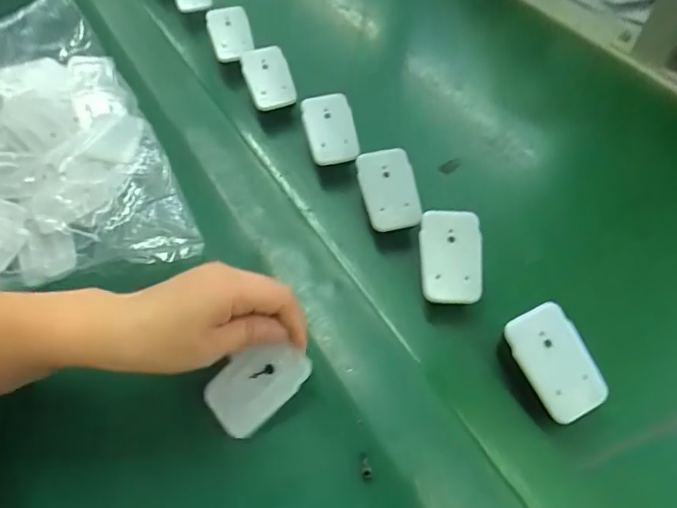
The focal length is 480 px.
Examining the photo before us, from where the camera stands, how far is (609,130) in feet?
1.757

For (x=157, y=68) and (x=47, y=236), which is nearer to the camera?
(x=47, y=236)

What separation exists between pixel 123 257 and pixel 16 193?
0.418 ft

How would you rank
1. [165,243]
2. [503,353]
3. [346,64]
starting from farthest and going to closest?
[346,64] → [165,243] → [503,353]

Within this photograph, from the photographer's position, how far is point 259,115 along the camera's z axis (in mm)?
461

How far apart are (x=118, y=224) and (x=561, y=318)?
31.3cm

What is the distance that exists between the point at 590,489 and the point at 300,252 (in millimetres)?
275

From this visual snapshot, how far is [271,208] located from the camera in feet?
1.357

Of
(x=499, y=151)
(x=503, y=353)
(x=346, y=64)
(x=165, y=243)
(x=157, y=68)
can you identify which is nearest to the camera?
(x=503, y=353)

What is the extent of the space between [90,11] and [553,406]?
655mm

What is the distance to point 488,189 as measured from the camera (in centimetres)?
46.4

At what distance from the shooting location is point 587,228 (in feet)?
1.676

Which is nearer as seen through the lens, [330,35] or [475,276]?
[475,276]

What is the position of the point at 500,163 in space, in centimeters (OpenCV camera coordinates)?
(15.0, -8.4, 44.8)

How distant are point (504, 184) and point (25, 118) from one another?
17.57 inches

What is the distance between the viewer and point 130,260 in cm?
36.8

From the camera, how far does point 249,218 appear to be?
420 mm

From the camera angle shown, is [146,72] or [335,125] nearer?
[335,125]

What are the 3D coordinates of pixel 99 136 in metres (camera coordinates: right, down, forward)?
(-0.205, -0.101, 0.416)

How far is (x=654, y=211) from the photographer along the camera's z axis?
1.591 ft

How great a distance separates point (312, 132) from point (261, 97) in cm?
6.4

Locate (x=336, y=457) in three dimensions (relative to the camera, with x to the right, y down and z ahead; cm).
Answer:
(-0.1, 14.3, 34.2)

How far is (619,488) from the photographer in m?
0.349
